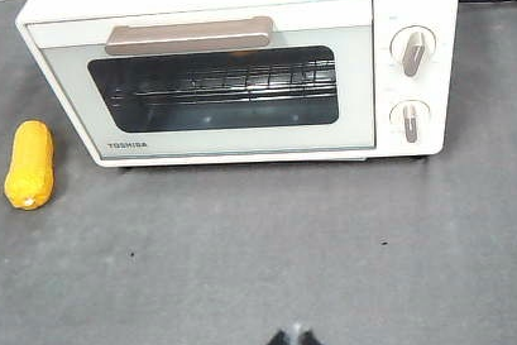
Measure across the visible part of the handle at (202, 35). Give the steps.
Real span ≈ 13.4 cm
Edges: (106, 42), (272, 31)
Span in the image = √((272 - 106)² + (42 - 31)²) = 166 px
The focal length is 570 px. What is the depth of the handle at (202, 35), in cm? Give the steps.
Distance from the camera = focal length × real span / span in the image = 570 × 13.4 / 166 = 46.0 cm
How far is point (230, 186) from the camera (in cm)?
60.0
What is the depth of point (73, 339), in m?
0.510
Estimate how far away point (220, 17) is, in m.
0.453
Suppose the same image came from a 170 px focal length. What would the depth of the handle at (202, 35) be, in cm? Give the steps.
Distance from the camera = focal length × real span / span in the image = 170 × 13.4 / 166 = 13.7 cm
